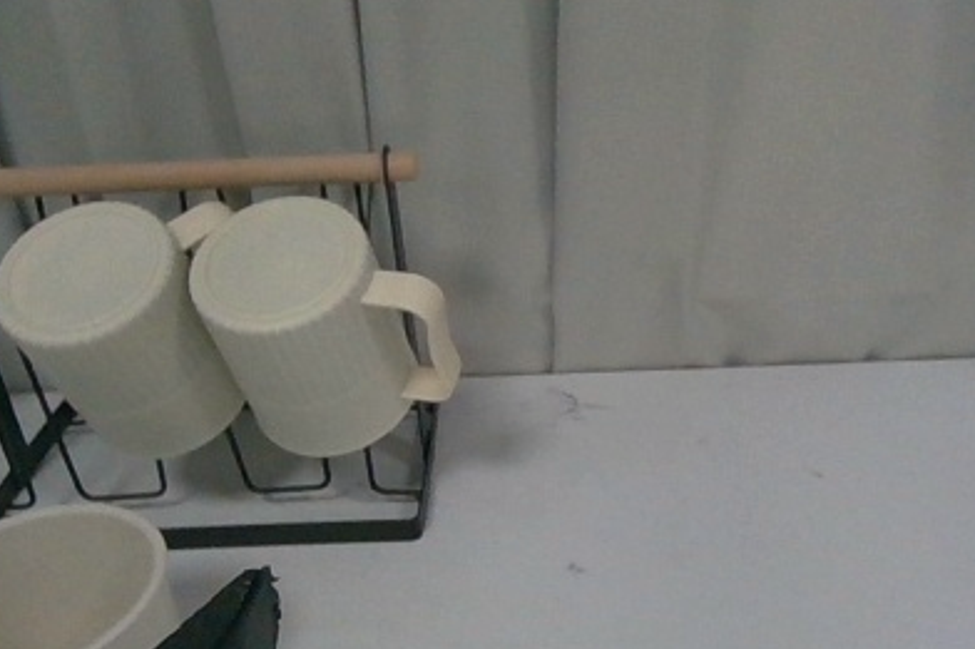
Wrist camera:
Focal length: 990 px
The left/right displacement of the cup at x=93, y=284 relative to the tool tip is 19.7 centimeters to the left.
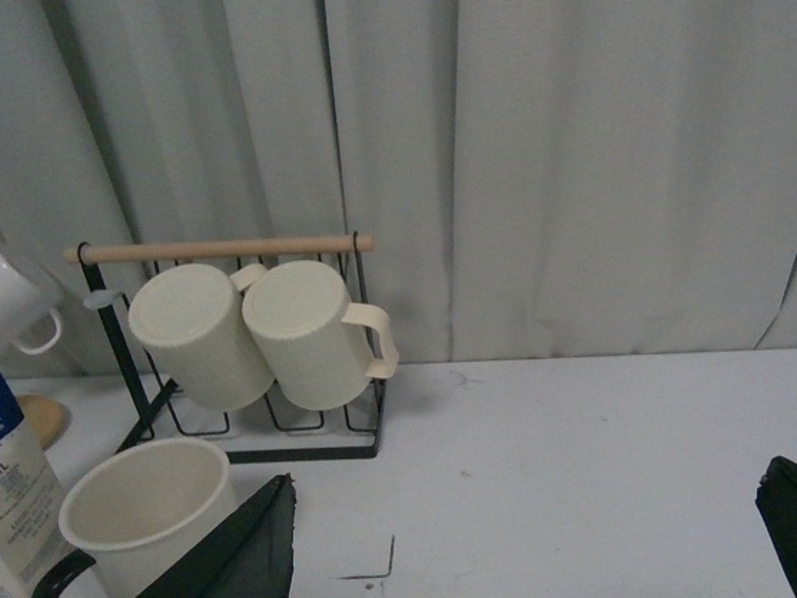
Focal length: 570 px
The left/right displacement of the milk relative to the tool tip is 27.1 centimeters to the left.
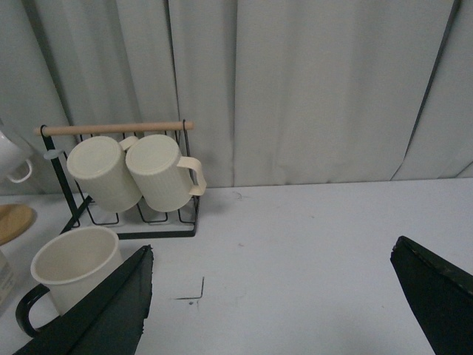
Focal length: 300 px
The left/right displacement of the cup at x=158, y=168 relative to the tool tip is 11.3 centimeters to the left.
